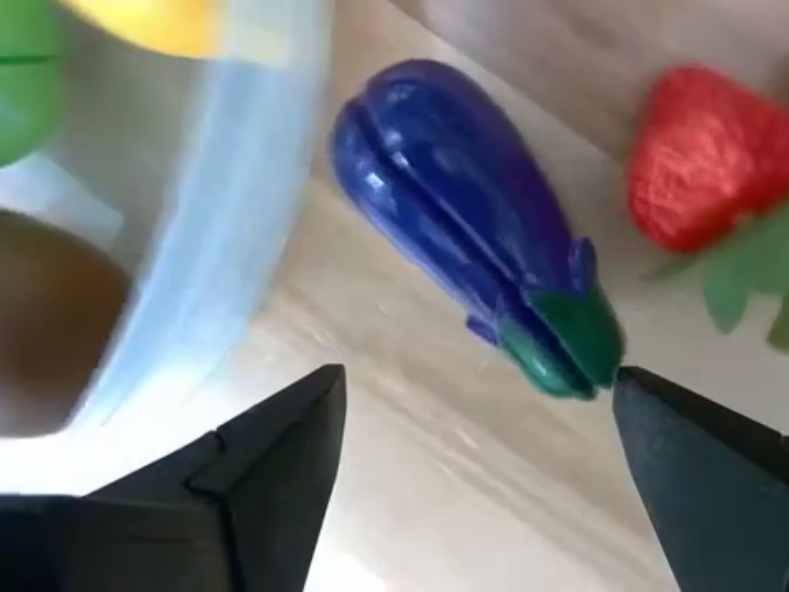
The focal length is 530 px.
**Could the fingertips reach the brown kiwi by traveling at most 10 in in a straight line? Yes or no?**
Yes.

**State which side of the image the strawberry at pixel (x=727, y=148) should be moved toward to align with the gripper.**
Left.

**Hey, in this wrist-cam shot, is the strawberry at pixel (x=727, y=148) down or up from the brown kiwi?**
Up.

